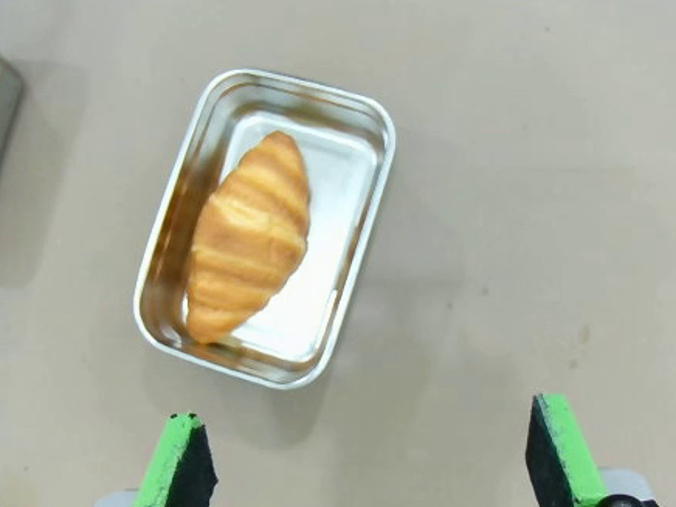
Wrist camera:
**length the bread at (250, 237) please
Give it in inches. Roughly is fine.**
about 5 inches

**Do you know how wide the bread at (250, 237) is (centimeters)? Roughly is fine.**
about 7 centimeters

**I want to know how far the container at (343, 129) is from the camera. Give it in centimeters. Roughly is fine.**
about 38 centimeters

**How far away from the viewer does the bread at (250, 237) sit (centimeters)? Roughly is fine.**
about 34 centimeters

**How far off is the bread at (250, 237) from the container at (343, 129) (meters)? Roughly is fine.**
about 0.11 meters

